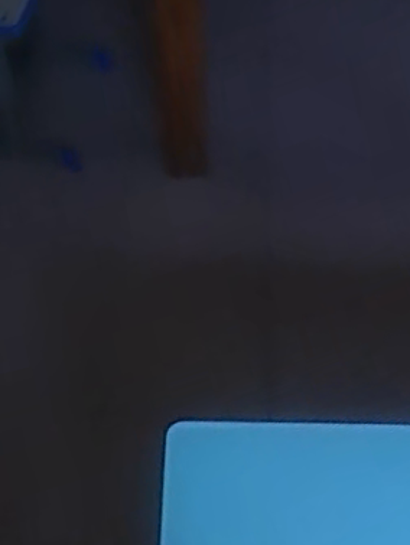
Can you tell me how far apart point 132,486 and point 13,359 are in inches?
14.74

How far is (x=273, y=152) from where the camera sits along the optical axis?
1755 millimetres

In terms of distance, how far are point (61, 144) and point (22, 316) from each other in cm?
38.9

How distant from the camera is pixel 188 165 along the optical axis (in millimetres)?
1777

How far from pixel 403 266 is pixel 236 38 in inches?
23.89

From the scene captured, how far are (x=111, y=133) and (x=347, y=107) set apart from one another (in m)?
0.526

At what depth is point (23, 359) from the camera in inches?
69.97

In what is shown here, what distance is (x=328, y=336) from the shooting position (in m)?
1.764

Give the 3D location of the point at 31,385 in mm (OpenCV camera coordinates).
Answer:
(-380, 246, 1771)

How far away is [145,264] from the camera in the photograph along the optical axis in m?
1.792

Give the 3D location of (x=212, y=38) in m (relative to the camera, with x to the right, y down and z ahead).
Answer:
(0.015, -0.446, 1.509)

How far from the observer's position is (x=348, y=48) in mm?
1748

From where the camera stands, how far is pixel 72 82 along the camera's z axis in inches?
70.42

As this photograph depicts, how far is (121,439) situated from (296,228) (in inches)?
23.31

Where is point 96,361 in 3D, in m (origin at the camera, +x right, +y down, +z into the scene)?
(-0.238, 0.193, 1.771)

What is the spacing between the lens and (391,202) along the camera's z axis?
177.3cm

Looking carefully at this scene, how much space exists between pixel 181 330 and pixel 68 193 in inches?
15.47

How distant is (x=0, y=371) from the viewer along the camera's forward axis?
1763mm
